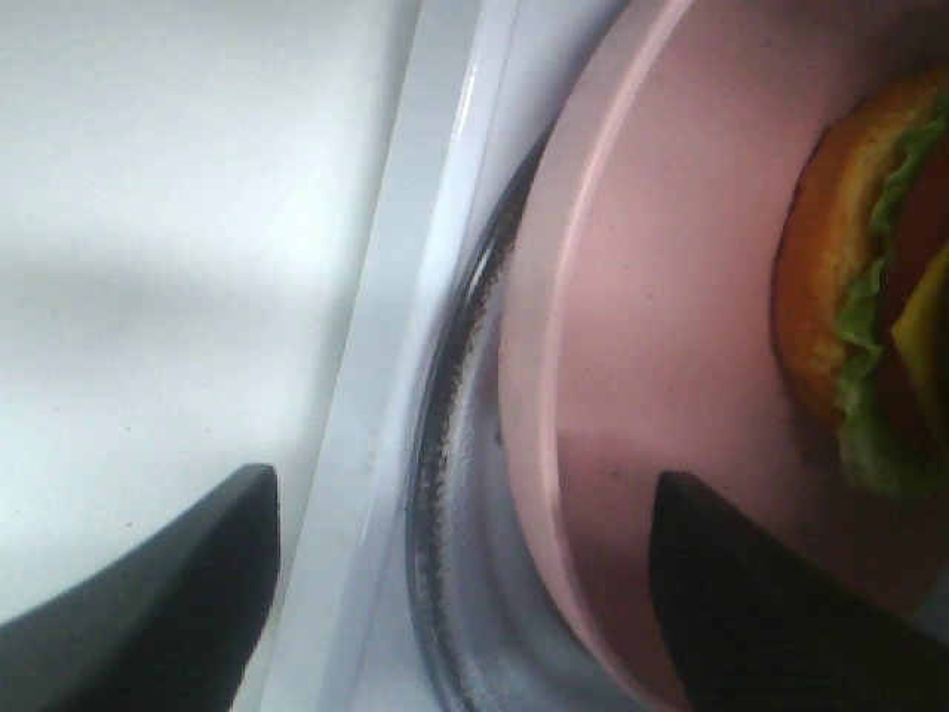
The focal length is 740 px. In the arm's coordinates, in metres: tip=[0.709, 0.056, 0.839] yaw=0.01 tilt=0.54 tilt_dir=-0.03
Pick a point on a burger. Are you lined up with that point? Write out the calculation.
Burger: at (875, 297)
Going straight down, the gripper lands at: (368, 414)
Offset right in the picture ≈ 0.106 m
Offset up in the picture ≈ 0.020 m
Picture right, in the arm's axes = (cos(yaw), sin(yaw)) = (cos(0.01), sin(0.01)) = (1.000, 0.010)
Picture up, in the arm's axes = (-sin(yaw), cos(yaw)) = (-0.010, 1.000)
Move = offset right * picture right + offset up * picture up = 0.106 * (1.000, 0.010) + 0.020 * (-0.010, 1.000) = (0.106, 0.021) m
Target = tip + move = (0.709, 0.056) + (0.106, 0.021) = (0.815, 0.077) m
Length of the move = sqrt(0.106^2 + 0.021^2) = 0.108 m
Lined up (within 0.02 m)? 0.108 >= 0.02, so no
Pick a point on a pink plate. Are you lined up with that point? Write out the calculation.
Pink plate: at (668, 297)
Going straight down, the gripper lands at: (368, 414)
Offset right in the picture ≈ 0.074 m
Offset up in the picture ≈ 0.016 m
Picture right, in the arm's axes = (cos(yaw), sin(yaw)) = (cos(0.01), sin(0.01)) = (1.000, 0.010)
Picture up, in the arm's axes = (-sin(yaw), cos(yaw)) = (-0.010, 1.000)
Move = offset right * picture right + offset up * picture up = 0.074 * (1.000, 0.010) + 0.016 * (-0.010, 1.000) = (0.074, 0.017) m
Target = tip + move = (0.709, 0.056) + (0.074, 0.017) = (0.783, 0.073) m
Length of the move = sqrt(0.074^2 + 0.017^2) = 0.076 m
Lined up (within 0.02 m)? 0.076 >= 0.02, so no
